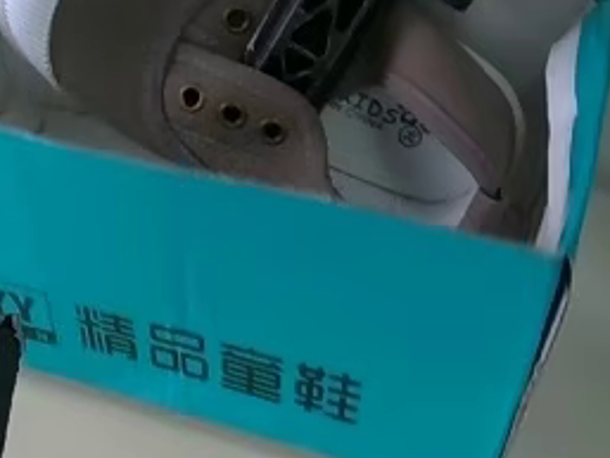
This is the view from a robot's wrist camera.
the spot at [240, 290] camera depth (m) = 0.207
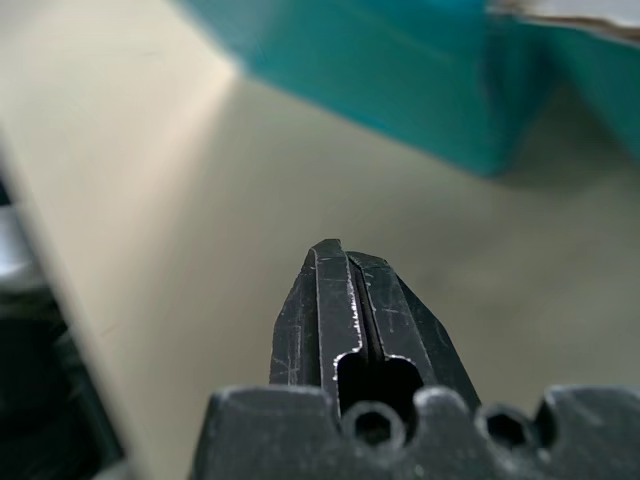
the spot at [206, 439] camera depth (m) = 0.044
